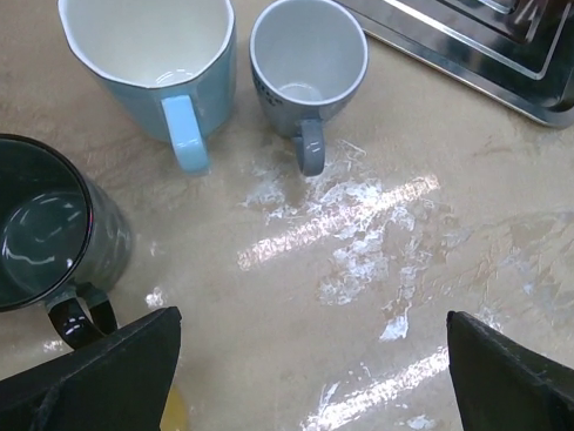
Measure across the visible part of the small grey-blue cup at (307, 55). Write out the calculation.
Physical size ≈ 8.6 cm
Edges: (275, 127), (332, 0)
Apparent size = sqrt((332 - 275)^2 + (127 - 0)^2) = 139 px
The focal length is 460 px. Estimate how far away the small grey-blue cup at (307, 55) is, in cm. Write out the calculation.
Depth = focal length * physical size / apparent size = 460 * 8.6 / 139 = 28.5 cm
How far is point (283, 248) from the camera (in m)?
0.330
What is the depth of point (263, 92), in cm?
26.5
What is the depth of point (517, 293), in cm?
35.4
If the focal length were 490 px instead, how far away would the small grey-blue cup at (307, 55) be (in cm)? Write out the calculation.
Depth = focal length * physical size / apparent size = 490 * 8.6 / 139 = 30.3 cm
